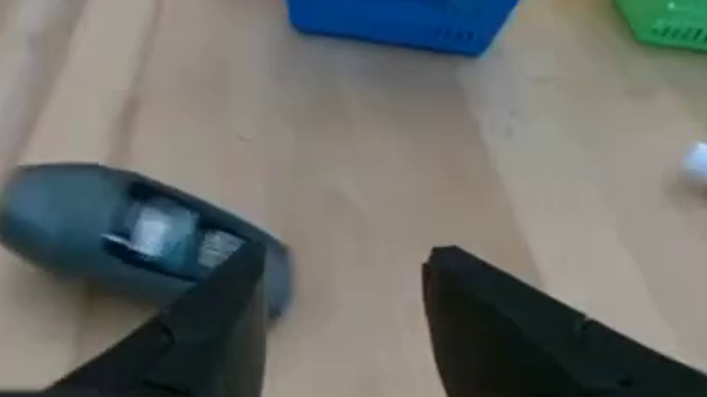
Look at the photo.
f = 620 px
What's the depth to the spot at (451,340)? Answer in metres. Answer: Around 0.097 m
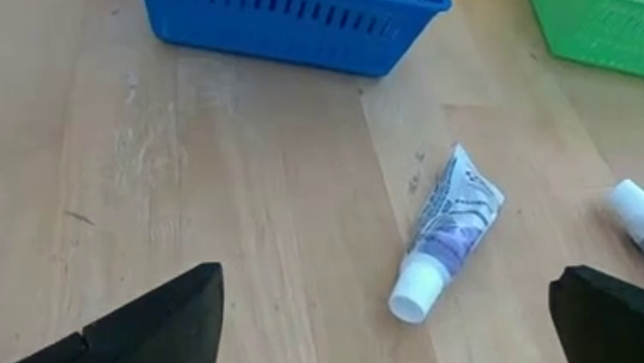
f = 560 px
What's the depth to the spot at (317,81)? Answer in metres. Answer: Around 0.295 m
